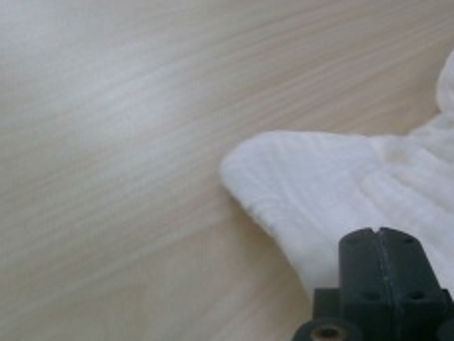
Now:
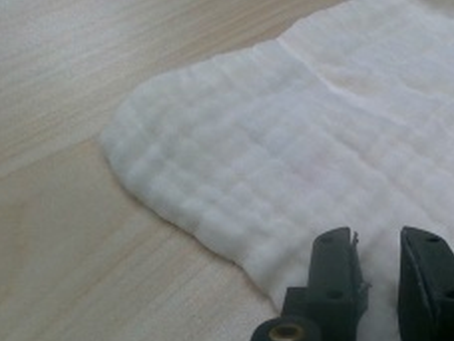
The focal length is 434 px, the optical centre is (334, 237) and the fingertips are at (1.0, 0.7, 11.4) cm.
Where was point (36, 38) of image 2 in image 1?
[153, 155]
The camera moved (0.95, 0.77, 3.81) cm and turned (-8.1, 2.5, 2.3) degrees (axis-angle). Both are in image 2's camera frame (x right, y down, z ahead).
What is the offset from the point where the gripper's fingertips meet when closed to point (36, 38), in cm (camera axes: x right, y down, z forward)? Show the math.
In image 1: (153, 155)
Lens distortion: small
Without the rotation = (153, 155) rotated by (8.1, -2.5, -2.3) degrees = (118, 95)
Shift in x = 118 - 36 = 82 px
Pixels from centre = 118 - 334 = -216 px
Depth = (focal length * move right - pixels from centre * move ahead) / shift = (434 * 0.95 - (-216) * 3.81) / 82 = (412.3 - (-822.96)) / 82 = 1235.26 / 82 = 15.1 cm
Right of the camera ≈ -10.5 cm
Down from the camera ≈ -7.0 cm
Offset = (right, down, depth) - fingertips = (-10.5, -7.0, 15.1) - (1.0, 0.7, 11.4) = (-11.5, -7.7, 3.7) cm
Would closing now pinch that exact spot? no
